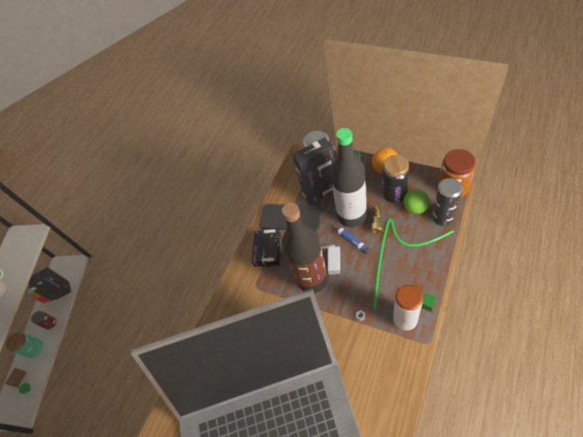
Tell me which of the box located at (315,169) and point (284,165) sits nearer to the lens.
A: the box located at (315,169)
B: point (284,165)
A

Tell me which of point (486,211) and the can located at (447,201) sits nearer to the lens.
A: the can located at (447,201)
B: point (486,211)
A

Tell me which of point (389,161) and point (525,140) sits nearer to the lens.
A: point (525,140)
B: point (389,161)
B

Tell me which of the jar located at (395,179) and point (507,103) sits nearer to the lens.
A: the jar located at (395,179)
B: point (507,103)
A

How far does point (168,358) sit from the can located at (447,201)?
A: 6.5 inches
B: 16.4 inches
C: 10.3 inches
D: 26.0 inches
D

